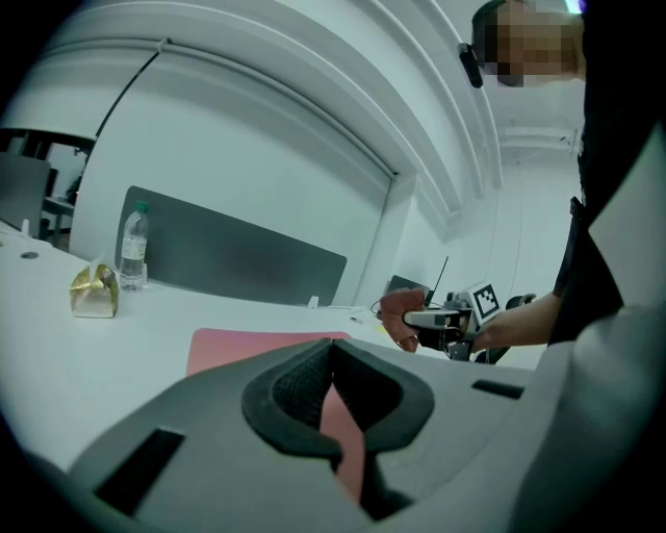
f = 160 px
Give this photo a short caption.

Gripper's view of a white workspace

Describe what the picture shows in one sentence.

A wide-angle view past a dark gripper shows a white table with a few items on it and a person in dark clothes standing at the right holding a device.

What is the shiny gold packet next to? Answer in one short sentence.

It is next to a clear plastic bottle on the white table.

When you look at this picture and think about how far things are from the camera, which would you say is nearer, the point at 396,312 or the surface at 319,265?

the point at 396,312

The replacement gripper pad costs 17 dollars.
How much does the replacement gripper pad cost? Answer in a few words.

17 dollars

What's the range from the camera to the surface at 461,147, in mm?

approximately 986 mm

